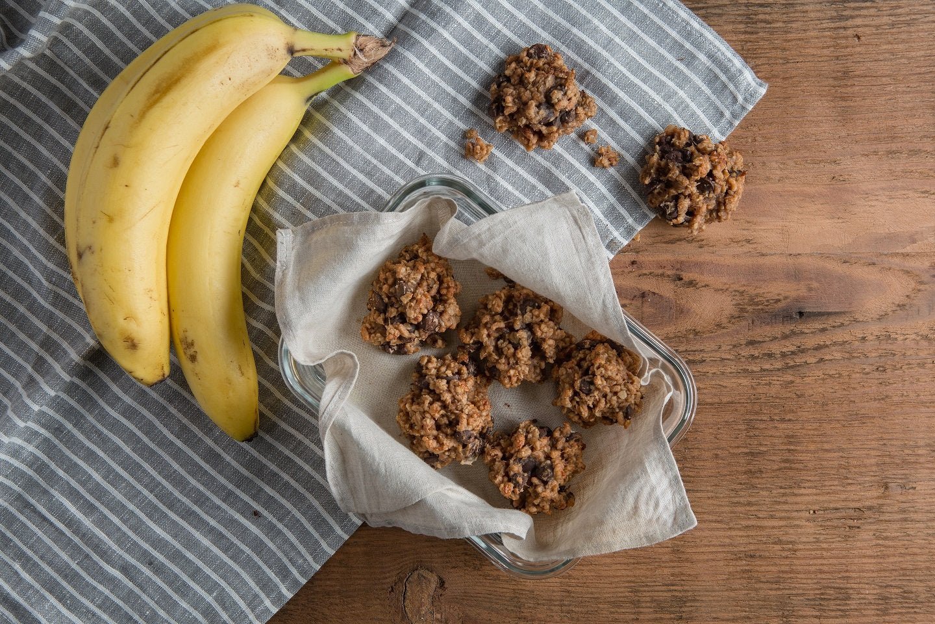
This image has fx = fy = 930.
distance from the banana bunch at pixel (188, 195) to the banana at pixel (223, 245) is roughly 2.7 cm
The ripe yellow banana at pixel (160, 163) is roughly 4.7 cm across.
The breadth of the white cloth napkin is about 21.1 cm.
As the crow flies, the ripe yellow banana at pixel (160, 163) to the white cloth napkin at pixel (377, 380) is 13.4 cm.
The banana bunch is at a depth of 41.7 cm.
